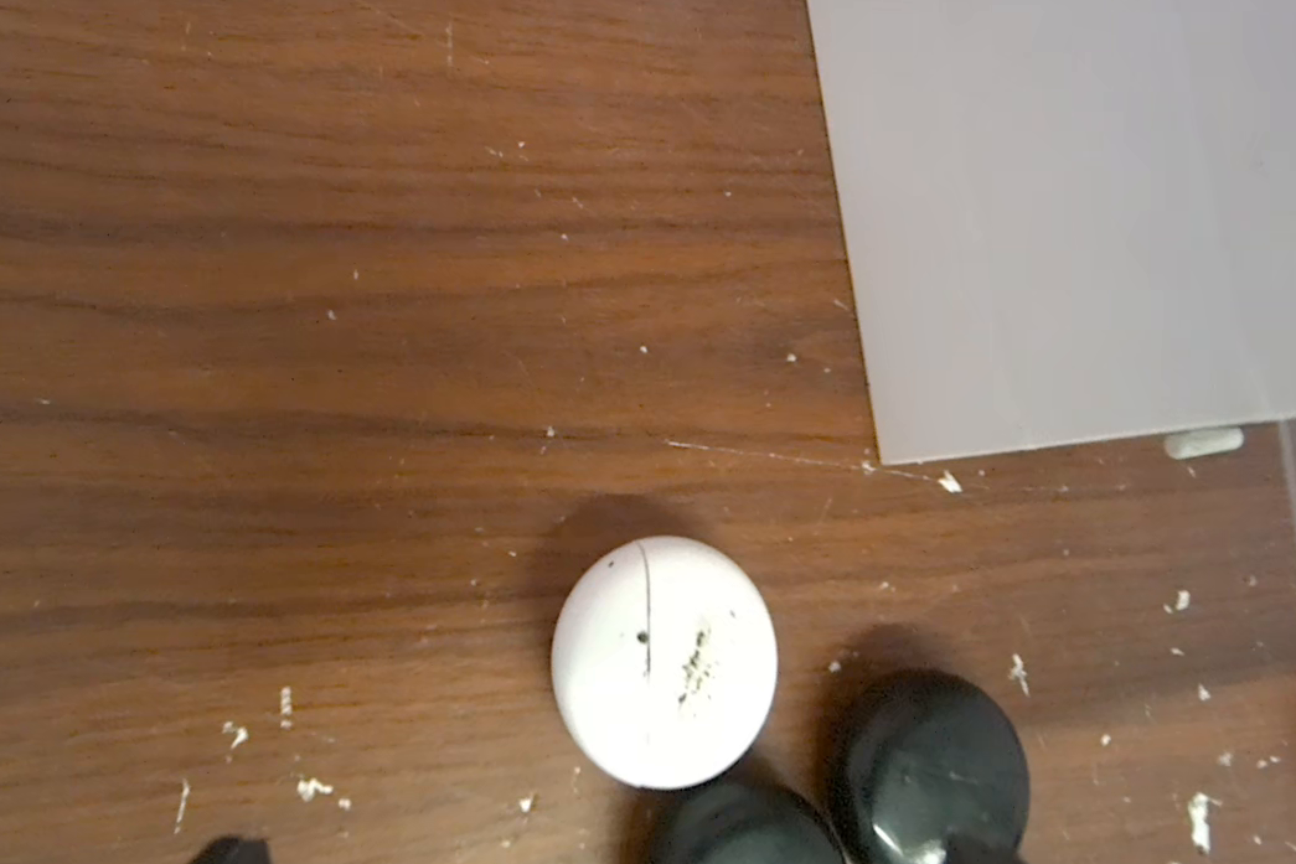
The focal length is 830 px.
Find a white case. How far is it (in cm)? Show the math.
Position in the image: (665, 662)
Edges: (552, 663), (776, 663)
Apparent size = 776 − 552 = 224 px
Physical size ≈ 4.8 cm
Depth = focal length × physical size ÷ apparent size = 830 × 4.8 ÷ 224 = 17.8 cm
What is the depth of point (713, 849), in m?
0.172
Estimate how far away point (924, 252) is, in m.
0.189
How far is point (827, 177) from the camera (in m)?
0.221
